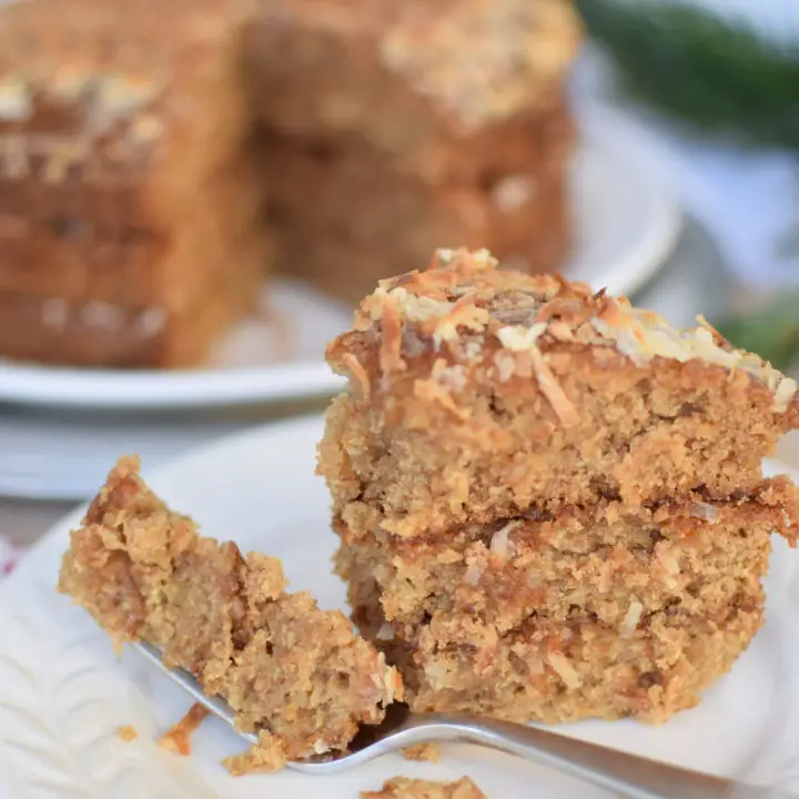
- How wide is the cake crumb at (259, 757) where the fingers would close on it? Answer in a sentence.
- From the image, the width of the cake crumb at (259, 757) is estimated at 0.7 centimetres.
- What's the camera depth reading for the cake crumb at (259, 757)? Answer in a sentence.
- In camera coordinates, the cake crumb at (259, 757) has a depth of 28.5 centimetres.
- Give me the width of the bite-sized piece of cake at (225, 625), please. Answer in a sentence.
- Measured across, the bite-sized piece of cake at (225, 625) comes to 2.5 centimetres.
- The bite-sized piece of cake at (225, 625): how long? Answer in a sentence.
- The span of the bite-sized piece of cake at (225, 625) along its longest direction is 6.4 centimetres.
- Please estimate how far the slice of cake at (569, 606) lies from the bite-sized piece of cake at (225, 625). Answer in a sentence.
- The estimated distance from the bite-sized piece of cake at (225, 625) to the slice of cake at (569, 606) is 6.2 centimetres.
